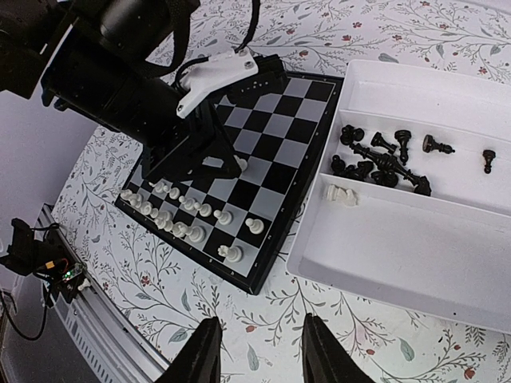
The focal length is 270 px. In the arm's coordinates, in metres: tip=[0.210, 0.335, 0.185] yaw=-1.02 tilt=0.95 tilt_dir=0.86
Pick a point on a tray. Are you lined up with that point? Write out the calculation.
Tray: pixel (383, 247)
Spot straight below the gripper: (330, 314)
Gap right in the picture ≈ 0.058 m
Gap up in the picture ≈ 0.058 m
Picture right, in the arm's axes = (cos(yaw), sin(yaw)) = (cos(-1.02), sin(-1.02)) = (0.523, -0.852)
Picture up, in the arm's axes = (-sin(yaw), cos(yaw)) = (0.852, 0.523)
Move = gap right × picture right + gap up × picture up = 0.058 × (0.523, -0.852) + 0.058 × (0.852, 0.523) = (0.080, -0.019) m
Goal = tip + move = (0.210, 0.335) + (0.080, -0.019) = (0.290, 0.316) m
Length of the move = √(0.080² + (-0.019)²) = 0.082 m
Lined up (within 0.02 m)? 0.082 ≥ 0.02, so no
